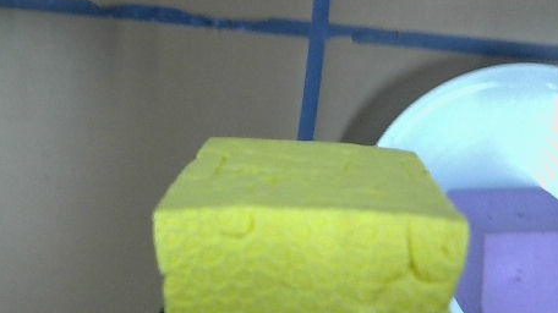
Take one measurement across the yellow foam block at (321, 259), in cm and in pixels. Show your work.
Physical size ≈ 6.1 cm
Edge pixels: (158, 259), (463, 259)
Size in pixels = 463 - 158 = 305 px
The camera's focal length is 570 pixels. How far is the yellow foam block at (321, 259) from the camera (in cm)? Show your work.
Distance from the camera = focal length * physical size / size in pixels = 570 * 6.1 / 305 = 11.4 cm
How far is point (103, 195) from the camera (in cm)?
35.4
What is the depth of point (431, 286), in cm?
11.3
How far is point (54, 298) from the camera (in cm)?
36.8
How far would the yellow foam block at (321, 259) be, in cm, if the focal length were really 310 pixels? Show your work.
Distance from the camera = focal length * physical size / size in pixels = 310 * 6.1 / 305 = 6.2 cm
